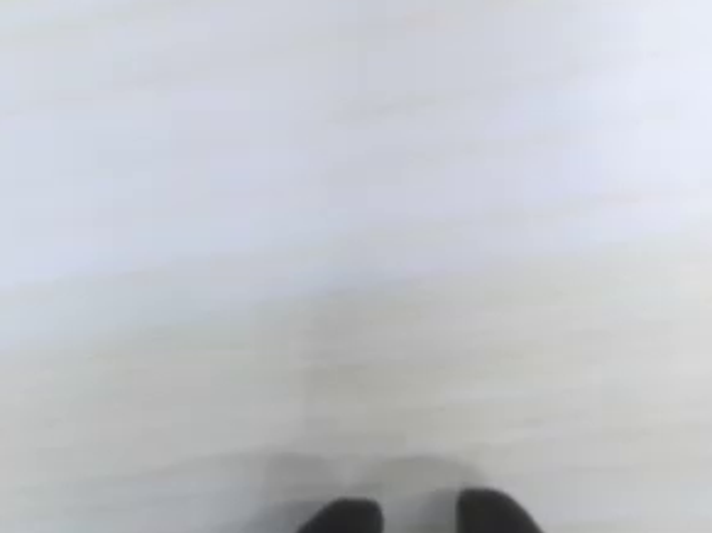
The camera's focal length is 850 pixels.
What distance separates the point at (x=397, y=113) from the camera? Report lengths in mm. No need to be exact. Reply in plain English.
Around 127 millimeters.
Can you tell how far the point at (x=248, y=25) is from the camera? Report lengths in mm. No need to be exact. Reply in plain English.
Roughly 127 millimeters from the viewpoint.
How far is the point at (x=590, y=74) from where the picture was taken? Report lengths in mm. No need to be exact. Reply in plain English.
125 millimeters or so.
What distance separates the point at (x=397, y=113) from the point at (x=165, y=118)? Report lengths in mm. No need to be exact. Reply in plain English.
Roughly 36 millimeters in a straight line.
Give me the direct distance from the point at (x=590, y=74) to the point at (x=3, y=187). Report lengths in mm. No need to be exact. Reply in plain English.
It comes to 91 millimeters.
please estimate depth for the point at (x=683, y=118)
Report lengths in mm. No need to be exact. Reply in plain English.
About 124 millimeters from the camera.
